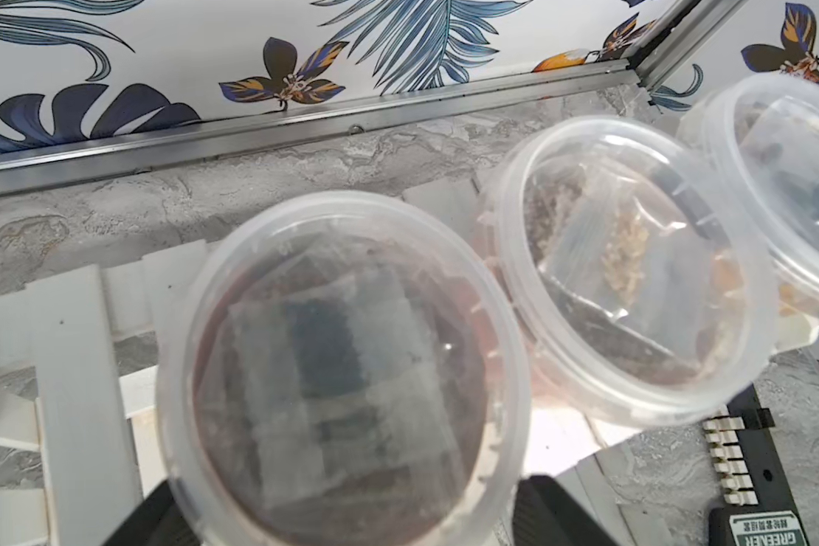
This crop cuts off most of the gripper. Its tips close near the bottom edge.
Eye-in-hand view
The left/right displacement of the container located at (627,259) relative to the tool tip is sixty-four millimetres to the right.
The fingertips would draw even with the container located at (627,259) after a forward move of forty millimetres.
